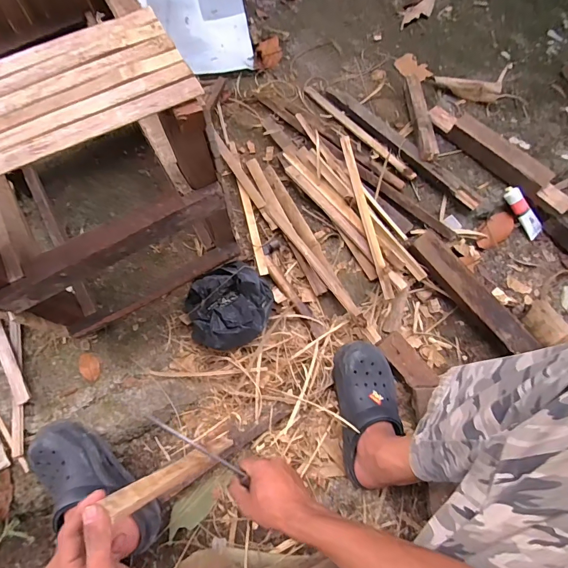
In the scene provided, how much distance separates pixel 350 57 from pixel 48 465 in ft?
3.88

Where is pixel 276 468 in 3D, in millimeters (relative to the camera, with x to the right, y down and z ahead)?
(-10, 252, 497)

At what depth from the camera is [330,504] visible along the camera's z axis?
70.8 cm

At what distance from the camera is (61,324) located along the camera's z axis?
0.67m

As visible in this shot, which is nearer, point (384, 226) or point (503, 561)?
point (503, 561)

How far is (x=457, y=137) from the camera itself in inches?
35.40

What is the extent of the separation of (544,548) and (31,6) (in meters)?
1.07

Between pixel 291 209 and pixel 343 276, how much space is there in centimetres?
20.0

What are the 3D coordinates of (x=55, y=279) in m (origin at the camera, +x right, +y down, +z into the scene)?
(-0.336, -0.006, 0.534)

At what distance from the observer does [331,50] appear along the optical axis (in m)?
1.02

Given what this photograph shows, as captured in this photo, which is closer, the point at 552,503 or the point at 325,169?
the point at 552,503

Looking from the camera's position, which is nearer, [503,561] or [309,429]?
[503,561]

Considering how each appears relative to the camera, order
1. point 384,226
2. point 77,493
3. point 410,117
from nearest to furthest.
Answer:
1. point 77,493
2. point 384,226
3. point 410,117

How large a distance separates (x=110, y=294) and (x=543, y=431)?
790 mm

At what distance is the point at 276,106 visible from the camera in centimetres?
93.9

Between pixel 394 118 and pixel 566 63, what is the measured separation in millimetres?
497

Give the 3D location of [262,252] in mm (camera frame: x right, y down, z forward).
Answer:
(-48, -70, 797)

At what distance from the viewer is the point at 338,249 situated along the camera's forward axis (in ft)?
2.75

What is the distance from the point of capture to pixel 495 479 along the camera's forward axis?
0.39 m

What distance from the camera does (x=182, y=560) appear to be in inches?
26.59

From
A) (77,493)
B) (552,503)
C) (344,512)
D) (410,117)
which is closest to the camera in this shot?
(552,503)

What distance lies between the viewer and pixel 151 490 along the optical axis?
0.41m

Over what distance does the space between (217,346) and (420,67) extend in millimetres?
915
